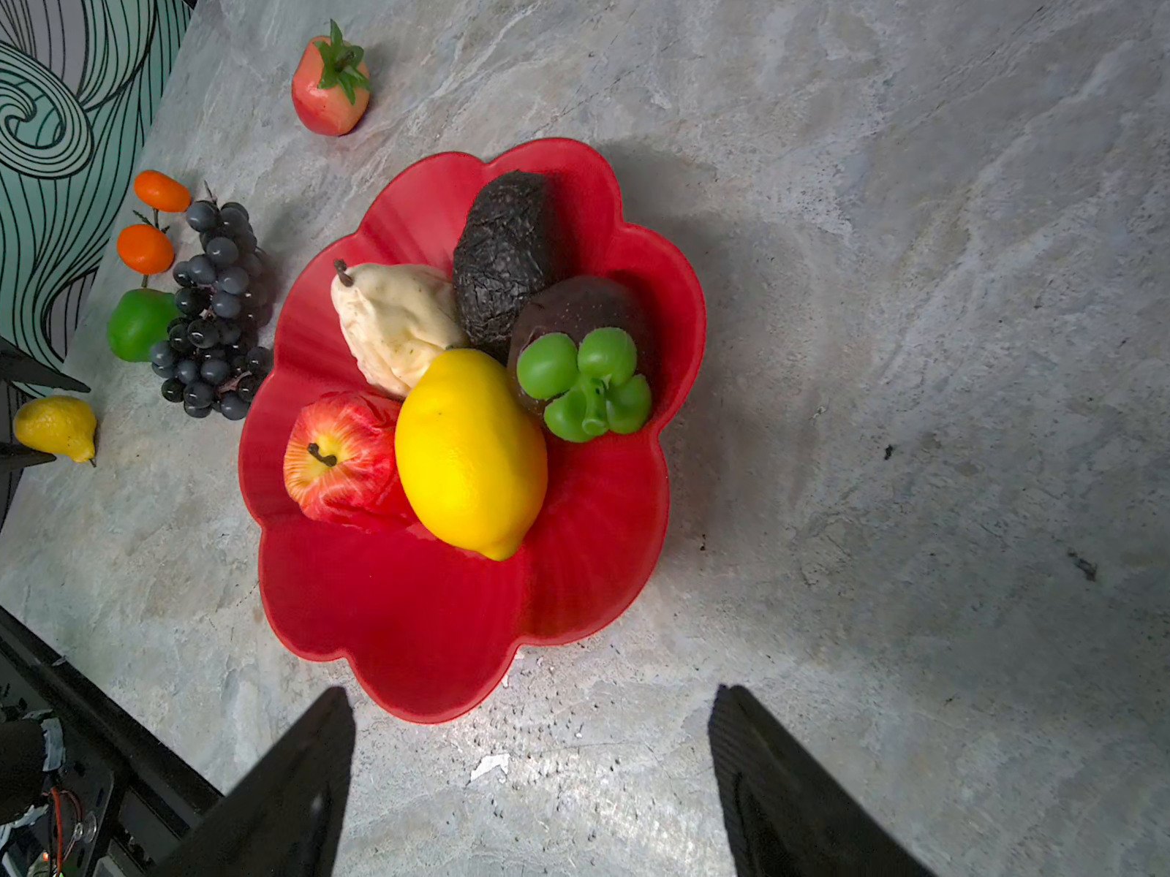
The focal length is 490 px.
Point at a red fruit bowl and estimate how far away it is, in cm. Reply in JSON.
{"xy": [414, 606], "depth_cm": 24.1}
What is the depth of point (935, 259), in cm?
19.6
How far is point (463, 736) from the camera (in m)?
0.236
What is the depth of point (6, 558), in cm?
49.7
